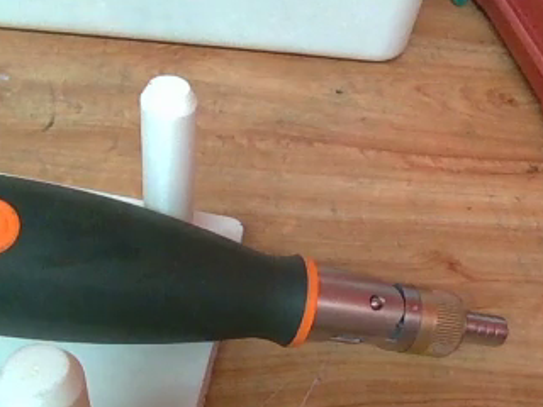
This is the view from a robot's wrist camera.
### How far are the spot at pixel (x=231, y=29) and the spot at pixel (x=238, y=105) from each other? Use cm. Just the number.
4.1

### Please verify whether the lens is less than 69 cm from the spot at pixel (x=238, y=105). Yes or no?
Yes.

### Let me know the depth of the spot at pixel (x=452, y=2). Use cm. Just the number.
38.5

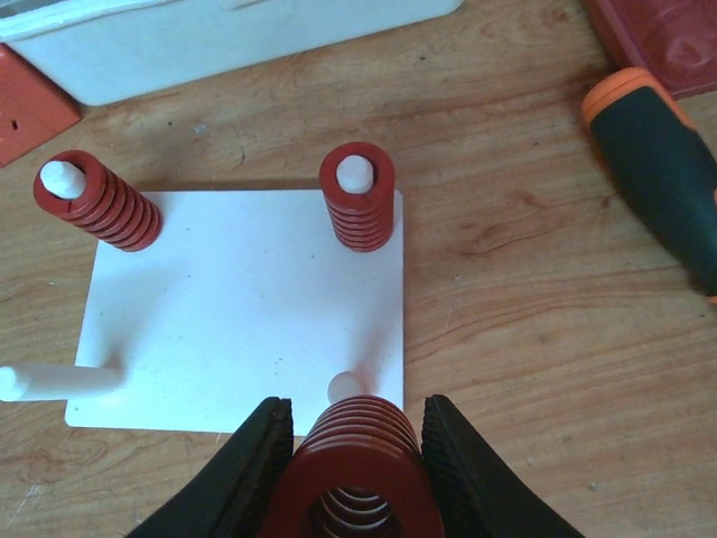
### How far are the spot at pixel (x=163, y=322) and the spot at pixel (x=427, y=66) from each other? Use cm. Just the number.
20.6

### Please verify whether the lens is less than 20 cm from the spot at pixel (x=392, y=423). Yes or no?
Yes.

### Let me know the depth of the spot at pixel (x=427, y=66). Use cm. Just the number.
25.8

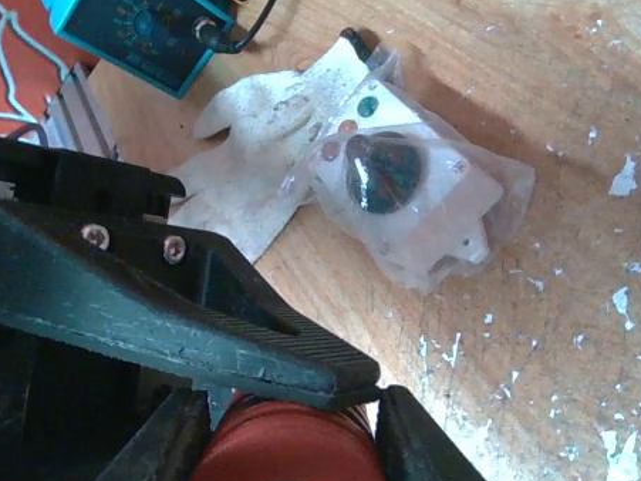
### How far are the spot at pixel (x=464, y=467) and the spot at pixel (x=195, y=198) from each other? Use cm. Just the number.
35.0

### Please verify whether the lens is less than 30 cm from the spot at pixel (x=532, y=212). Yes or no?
Yes.

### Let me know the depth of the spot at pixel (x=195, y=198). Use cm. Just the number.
39.4

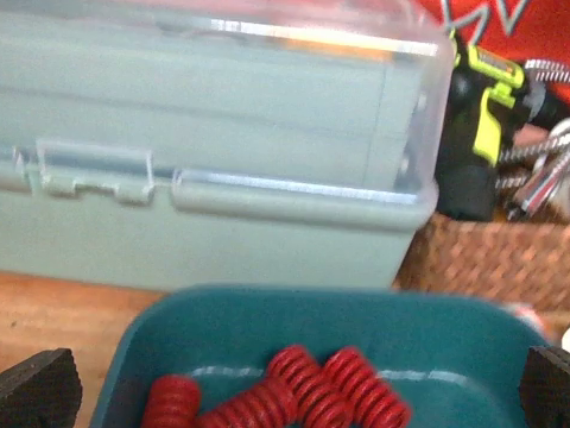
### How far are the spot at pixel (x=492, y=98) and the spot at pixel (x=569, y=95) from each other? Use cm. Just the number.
11.6

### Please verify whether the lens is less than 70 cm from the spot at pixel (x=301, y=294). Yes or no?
Yes.

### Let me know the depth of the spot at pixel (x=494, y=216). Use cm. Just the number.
36.2

